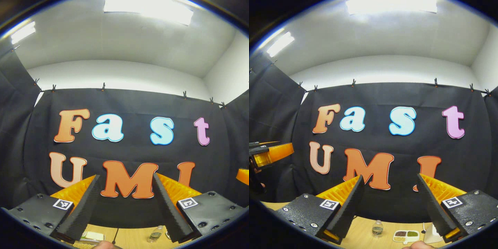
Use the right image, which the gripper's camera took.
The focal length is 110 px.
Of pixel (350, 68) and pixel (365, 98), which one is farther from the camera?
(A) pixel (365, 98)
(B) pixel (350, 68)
B
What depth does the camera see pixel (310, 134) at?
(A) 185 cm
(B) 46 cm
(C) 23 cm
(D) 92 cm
D
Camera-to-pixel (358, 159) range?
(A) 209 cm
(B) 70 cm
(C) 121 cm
B
